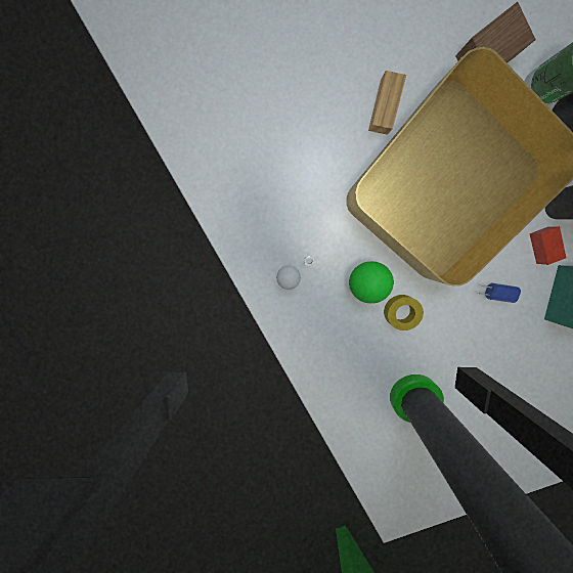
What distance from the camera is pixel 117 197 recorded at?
38.86 inches

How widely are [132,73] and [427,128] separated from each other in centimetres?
45.3

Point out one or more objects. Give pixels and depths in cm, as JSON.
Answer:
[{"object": "bin", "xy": [465, 171], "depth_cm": 37.1}, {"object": "charger", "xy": [501, 293], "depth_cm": 38.8}, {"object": "ball", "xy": [288, 277], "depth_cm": 37.7}, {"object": "block", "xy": [387, 102], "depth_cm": 34.1}]

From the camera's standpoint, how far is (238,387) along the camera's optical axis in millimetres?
1139

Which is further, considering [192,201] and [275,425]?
[275,425]

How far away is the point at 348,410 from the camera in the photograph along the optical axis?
464 mm

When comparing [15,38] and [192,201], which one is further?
[15,38]

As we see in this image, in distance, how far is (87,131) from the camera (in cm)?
94.1

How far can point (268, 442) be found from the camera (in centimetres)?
119.3

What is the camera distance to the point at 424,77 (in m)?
0.352

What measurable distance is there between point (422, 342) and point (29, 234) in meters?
1.508

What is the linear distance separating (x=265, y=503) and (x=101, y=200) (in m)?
1.662

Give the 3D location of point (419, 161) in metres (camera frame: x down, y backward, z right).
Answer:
(-0.193, -0.371, 0.204)

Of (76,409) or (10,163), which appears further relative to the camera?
(76,409)

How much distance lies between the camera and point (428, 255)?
39.8cm

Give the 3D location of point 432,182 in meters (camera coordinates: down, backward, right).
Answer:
(-0.163, -0.376, 0.228)

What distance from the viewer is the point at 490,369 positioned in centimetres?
43.7

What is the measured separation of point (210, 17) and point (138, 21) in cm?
10.6
